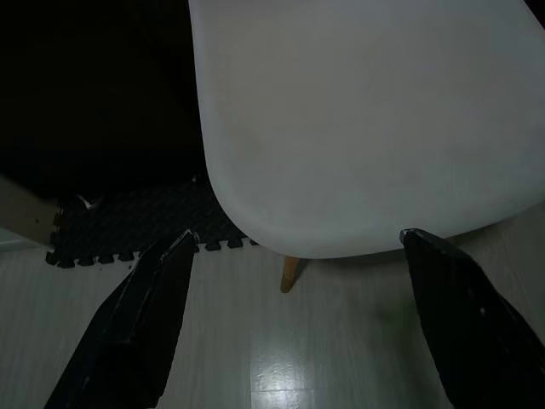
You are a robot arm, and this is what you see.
* **straight-line distance the point at 135,323 to the point at 444,214 (meters):** 0.32
* **straight-line distance the point at 321,179 to the point at 251,232 (meters):** 0.09
* **straight-line distance the point at 192,329 to the point at 118,221 (meters):** 0.35
* **lens-to-point at 321,179 distance (meters):** 0.34
* **the point at 135,323 depth value (meters):** 0.07
* **distance from camera to the point at 192,329 (meters):** 0.78
